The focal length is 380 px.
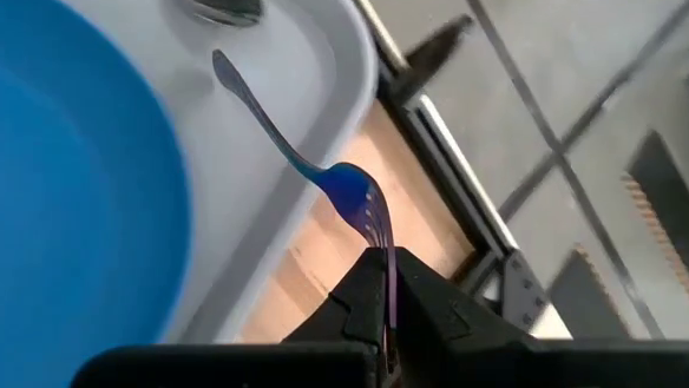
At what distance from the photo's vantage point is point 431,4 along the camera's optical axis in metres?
1.49

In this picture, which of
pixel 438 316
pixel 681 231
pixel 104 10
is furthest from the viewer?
pixel 681 231

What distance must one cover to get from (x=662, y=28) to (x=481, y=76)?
5.450 feet

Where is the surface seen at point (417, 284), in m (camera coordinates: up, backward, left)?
(-0.019, -0.080, -0.015)

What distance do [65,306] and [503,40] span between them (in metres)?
1.84

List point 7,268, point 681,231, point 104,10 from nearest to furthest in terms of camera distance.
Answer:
point 7,268
point 104,10
point 681,231

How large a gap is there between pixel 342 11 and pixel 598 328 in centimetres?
203.9

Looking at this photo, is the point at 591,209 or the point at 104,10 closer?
the point at 104,10

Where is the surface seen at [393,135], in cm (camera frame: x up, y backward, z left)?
(4.5, -29.4, -3.8)

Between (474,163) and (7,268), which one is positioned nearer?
(7,268)

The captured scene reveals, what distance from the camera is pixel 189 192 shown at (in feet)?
0.67

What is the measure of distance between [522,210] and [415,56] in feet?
4.88

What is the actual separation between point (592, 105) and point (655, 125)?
1.959 feet

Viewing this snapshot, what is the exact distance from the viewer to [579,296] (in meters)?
1.71

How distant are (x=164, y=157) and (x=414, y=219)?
0.18 meters

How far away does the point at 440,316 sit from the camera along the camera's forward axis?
0.07m

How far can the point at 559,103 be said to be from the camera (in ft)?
5.87

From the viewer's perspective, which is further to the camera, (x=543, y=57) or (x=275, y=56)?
(x=543, y=57)

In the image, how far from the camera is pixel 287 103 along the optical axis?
0.850 feet

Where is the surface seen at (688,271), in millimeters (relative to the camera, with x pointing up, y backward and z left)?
(-451, -2157, -1988)

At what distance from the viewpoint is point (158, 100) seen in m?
0.20

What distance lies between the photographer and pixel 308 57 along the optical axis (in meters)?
0.27

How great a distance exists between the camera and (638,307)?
1905mm
